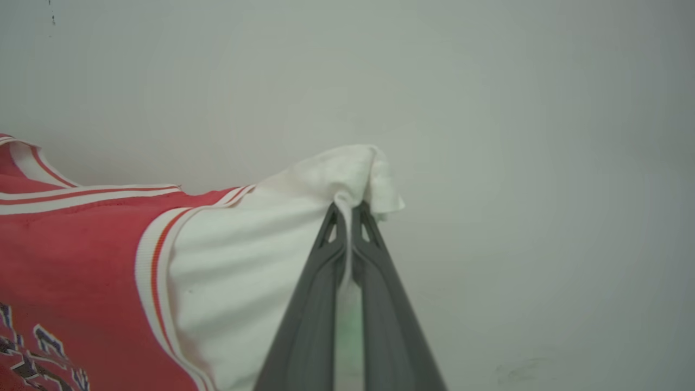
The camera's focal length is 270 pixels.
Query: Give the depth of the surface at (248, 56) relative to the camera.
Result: Approximately 0.273 m
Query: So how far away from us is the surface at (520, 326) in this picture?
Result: Approximately 0.382 m
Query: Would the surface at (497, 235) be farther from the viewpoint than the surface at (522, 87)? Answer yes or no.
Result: Yes
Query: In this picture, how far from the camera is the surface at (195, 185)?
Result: Approximately 0.314 m
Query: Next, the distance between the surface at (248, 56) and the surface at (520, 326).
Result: Approximately 0.507 m
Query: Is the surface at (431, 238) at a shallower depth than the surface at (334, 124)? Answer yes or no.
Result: No
